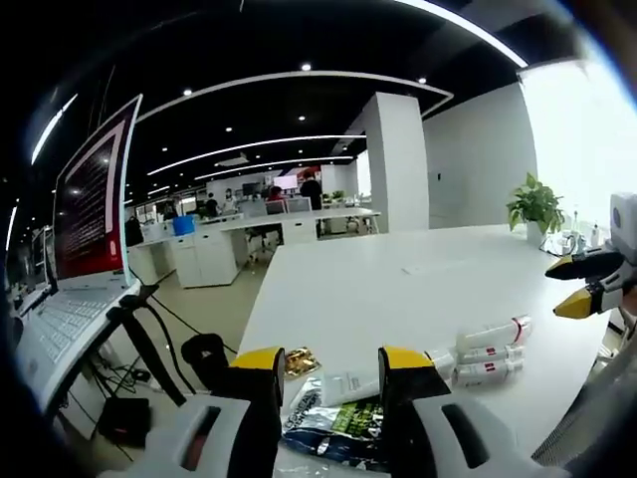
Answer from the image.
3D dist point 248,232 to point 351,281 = 3.42 m.
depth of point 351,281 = 0.61 m.
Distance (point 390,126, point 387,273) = 2.67 m.
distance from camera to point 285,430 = 0.18 m.
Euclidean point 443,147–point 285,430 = 3.87 m.
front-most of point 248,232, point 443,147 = Point 443,147.
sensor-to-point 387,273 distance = 0.64 m.
